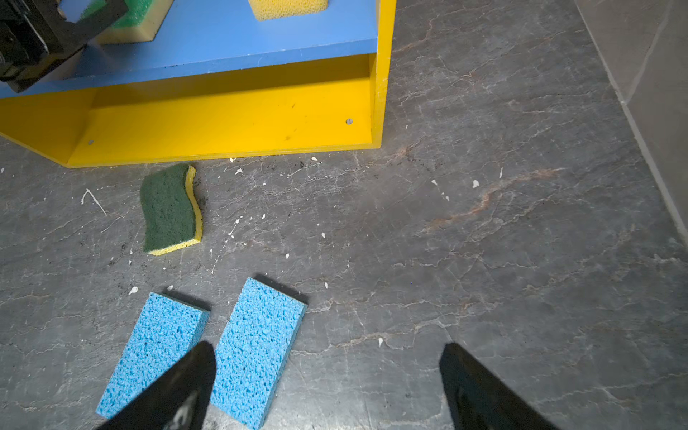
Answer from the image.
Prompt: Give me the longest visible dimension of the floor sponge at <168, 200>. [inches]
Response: 4.4in

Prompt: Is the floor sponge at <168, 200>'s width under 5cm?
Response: nope

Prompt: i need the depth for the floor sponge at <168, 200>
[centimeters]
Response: 32.2cm

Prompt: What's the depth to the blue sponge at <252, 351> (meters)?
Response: 0.256m

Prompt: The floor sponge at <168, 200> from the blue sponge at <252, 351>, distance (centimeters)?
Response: 21.4cm

